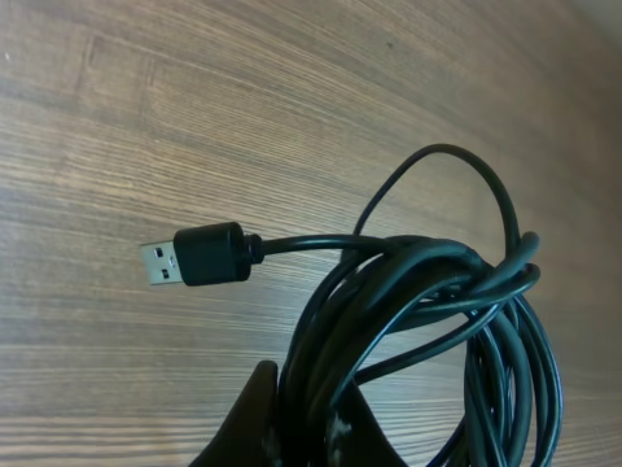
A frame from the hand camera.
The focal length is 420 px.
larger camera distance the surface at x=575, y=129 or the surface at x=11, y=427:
surface at x=575, y=129
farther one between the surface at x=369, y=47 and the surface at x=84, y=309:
surface at x=369, y=47
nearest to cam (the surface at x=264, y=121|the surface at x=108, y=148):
surface at x=108, y=148
